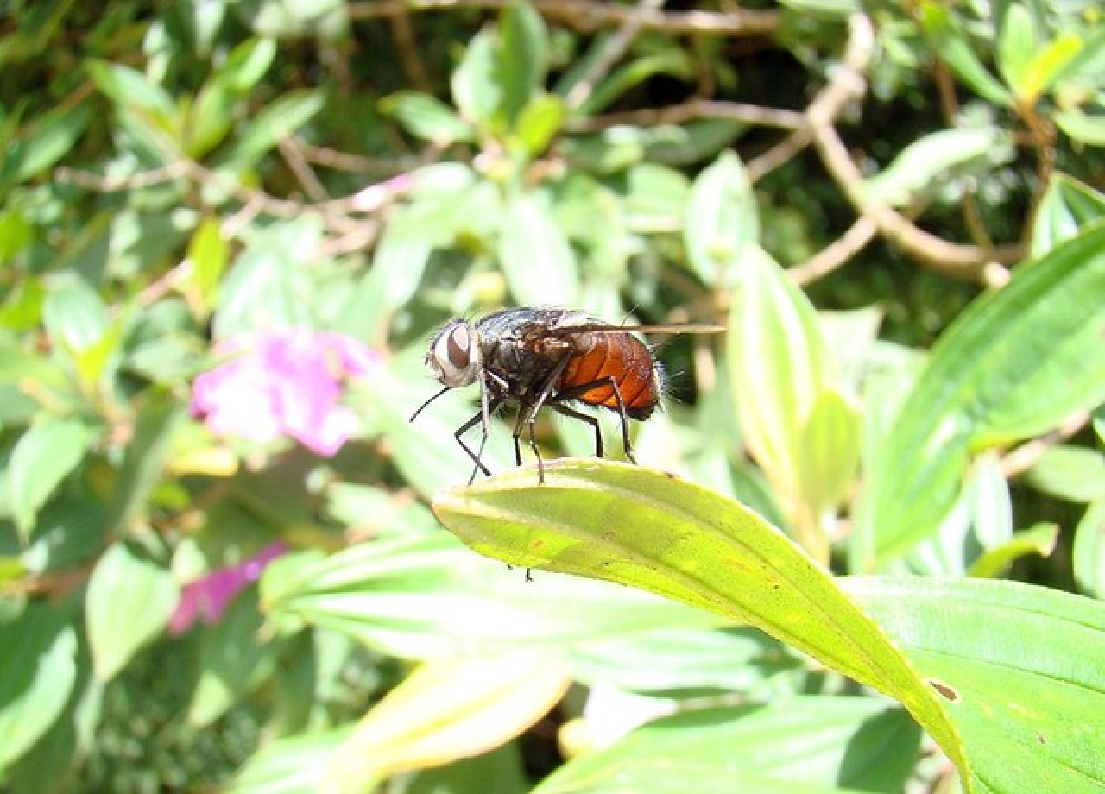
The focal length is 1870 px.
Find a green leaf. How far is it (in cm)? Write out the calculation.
Pixel: (682, 563)
Endpoints: (449, 491), (947, 713)
Apparent size = √((947 − 449)² + (713 − 491)²) = 545 px
Actual size ≈ 2.5 cm
Depth = focal length × actual size ÷ apparent size = 1870 × 2.5 ÷ 545 = 8.6 cm
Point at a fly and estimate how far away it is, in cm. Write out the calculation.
Pixel: (549, 370)
Endpoints: (435, 373), (719, 328)
Apparent size = √((719 − 435)² + (373 − 328)²) = 288 px
Actual size ≈ 1.7 cm
Depth = focal length × actual size ÷ apparent size = 1870 × 1.7 ÷ 288 = 11.0 cm
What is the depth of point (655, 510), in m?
0.085
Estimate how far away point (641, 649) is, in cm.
11.9
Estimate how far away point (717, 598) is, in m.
0.089
